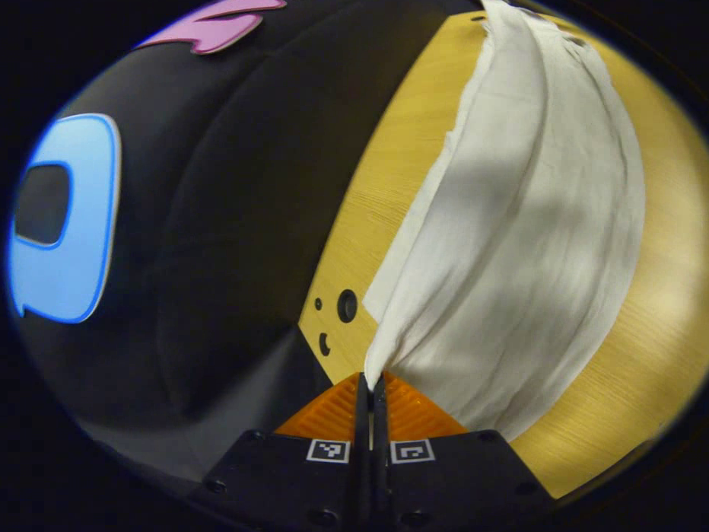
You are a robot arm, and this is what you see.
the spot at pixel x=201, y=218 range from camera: 26 centimetres
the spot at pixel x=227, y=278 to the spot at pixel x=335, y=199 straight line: 21 centimetres
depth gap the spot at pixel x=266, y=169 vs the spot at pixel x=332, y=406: 18 centimetres
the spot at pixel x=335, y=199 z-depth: 38 centimetres
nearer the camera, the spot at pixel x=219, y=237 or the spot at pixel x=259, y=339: The spot at pixel x=219, y=237
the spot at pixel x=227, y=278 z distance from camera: 31 centimetres
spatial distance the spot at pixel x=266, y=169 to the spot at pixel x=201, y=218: 11 centimetres
